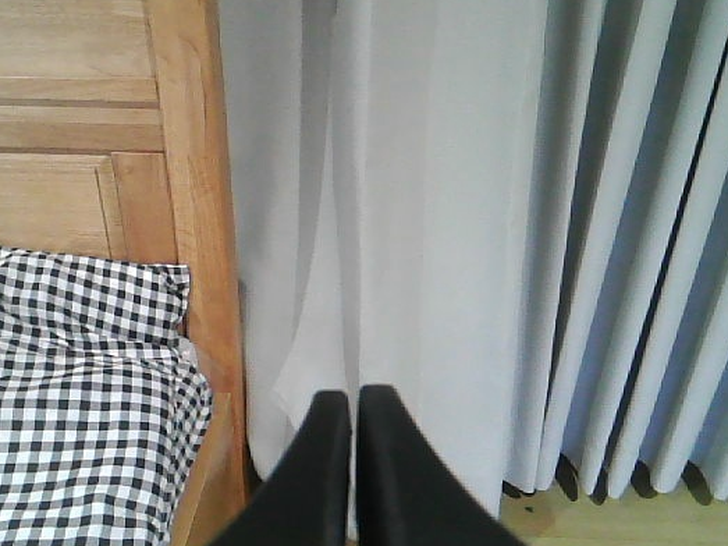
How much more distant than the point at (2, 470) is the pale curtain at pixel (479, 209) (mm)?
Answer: roughly 281 mm
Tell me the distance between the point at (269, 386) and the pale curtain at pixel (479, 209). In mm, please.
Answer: roughly 415 mm
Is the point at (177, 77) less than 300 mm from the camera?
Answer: no
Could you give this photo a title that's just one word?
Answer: Bedside
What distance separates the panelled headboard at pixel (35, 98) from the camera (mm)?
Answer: roughly 799 mm
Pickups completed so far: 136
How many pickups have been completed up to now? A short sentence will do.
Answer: So far, 136 pickups have been completed.
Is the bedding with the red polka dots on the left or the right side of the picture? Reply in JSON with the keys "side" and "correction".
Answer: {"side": "left", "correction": "The bedding has a black and white check, not red polka dots."}
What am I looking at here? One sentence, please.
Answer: A wooden bed with black and white checked bedding stands beside long pale curtains, with a dark gripper poking up at the bottom of the view.
